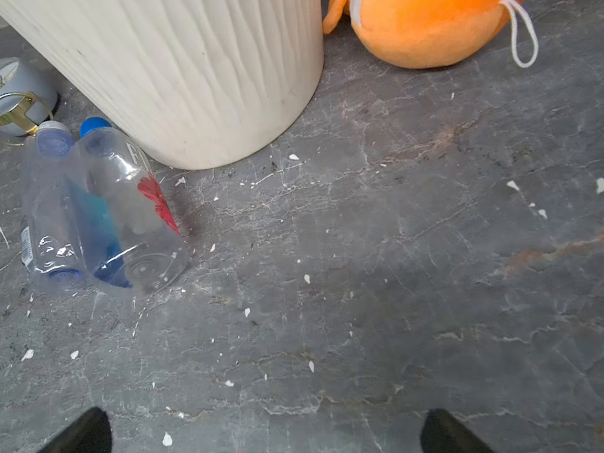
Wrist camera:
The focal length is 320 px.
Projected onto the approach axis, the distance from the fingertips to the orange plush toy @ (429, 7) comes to 7.1 in.
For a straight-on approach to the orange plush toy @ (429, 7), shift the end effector 4.2 in right and 4.7 in up.
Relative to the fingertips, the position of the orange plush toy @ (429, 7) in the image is higher.
